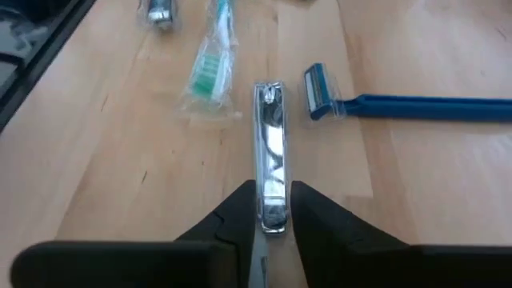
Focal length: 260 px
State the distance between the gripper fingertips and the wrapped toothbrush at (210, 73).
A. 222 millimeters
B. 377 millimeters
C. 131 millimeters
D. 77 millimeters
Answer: D
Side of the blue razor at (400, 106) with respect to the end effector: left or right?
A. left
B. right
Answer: B
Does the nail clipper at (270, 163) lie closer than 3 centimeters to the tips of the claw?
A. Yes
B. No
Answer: A
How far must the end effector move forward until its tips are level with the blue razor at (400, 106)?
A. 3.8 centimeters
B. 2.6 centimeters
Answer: A
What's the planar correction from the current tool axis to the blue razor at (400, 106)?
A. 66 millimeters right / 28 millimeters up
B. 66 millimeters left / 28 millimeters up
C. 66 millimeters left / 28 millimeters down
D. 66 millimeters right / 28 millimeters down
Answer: A
